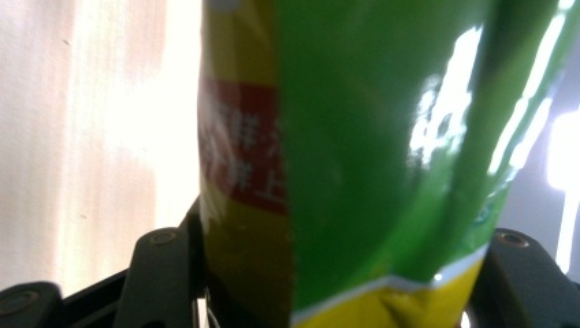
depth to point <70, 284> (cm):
17.5
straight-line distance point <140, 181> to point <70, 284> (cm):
7.8
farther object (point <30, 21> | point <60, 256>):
point <60, 256>
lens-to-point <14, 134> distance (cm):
13.5
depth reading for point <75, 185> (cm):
17.0
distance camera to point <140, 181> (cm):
22.3
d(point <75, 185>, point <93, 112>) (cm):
4.3
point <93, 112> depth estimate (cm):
17.5
